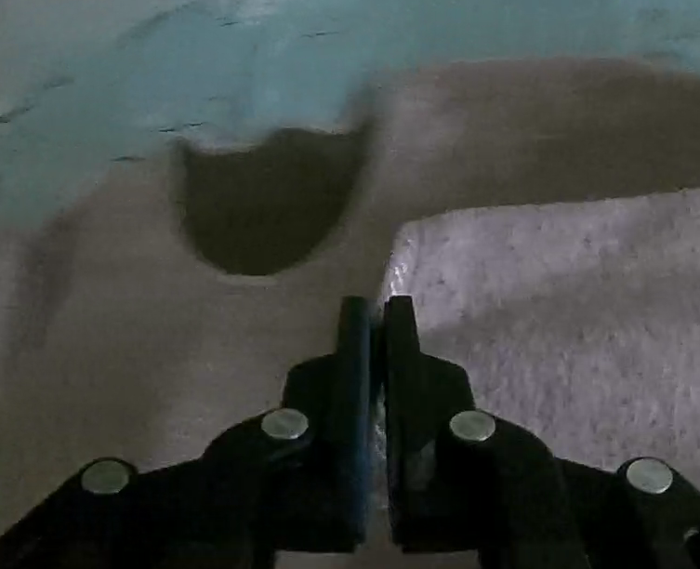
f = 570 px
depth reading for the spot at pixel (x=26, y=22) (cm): 49
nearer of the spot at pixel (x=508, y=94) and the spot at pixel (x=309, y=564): spot at pixel (x=309, y=564)
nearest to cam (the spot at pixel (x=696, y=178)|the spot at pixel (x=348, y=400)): spot at pixel (x=348, y=400)
